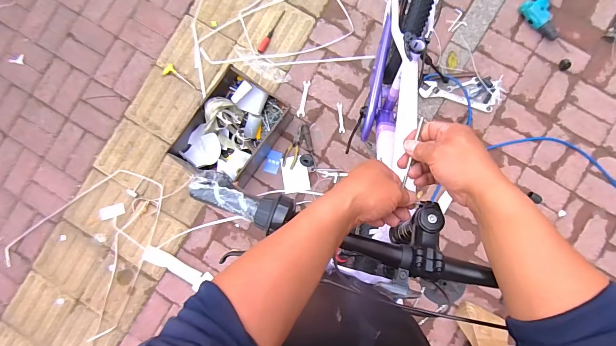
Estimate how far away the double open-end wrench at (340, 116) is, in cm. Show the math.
Edge pixels: (339, 102), (342, 134)
True size across the view ~ 12.7 cm
Size in the image = sqrt((342 - 339)**2 + (134 - 102)**2) = 32 px
Focal length ~ 330 px
Distance from the camera = focal length * true size / size in the image = 330 * 12.7 / 32 = 131.0 cm
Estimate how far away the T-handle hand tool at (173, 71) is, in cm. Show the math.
Edge pixels: (162, 73), (197, 88)
True size across the view ~ 16.1 cm
Size in the image = sqrt((197 - 162)**2 + (88 - 73)**2) = 38 px
Distance from the camera = focal length * true size / size in the image = 330 * 16.1 / 38 = 139.8 cm
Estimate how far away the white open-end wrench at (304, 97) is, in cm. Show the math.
Edge pixels: (306, 81), (299, 118)
True size across the view ~ 15.0 cm
Size in the image = sqrt((306 - 299)**2 + (118 - 81)**2) = 38 px
Distance from the camera = focal length * true size / size in the image = 330 * 15.0 / 38 = 130.3 cm
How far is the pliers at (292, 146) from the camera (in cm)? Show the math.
Edge pixels: (302, 124), (282, 166)
True size across the view ~ 18.8 cm
Size in the image = sqrt((302 - 282)**2 + (166 - 124)**2) = 47 px
Distance from the camera = focal length * true size / size in the image = 330 * 18.8 / 47 = 132.0 cm
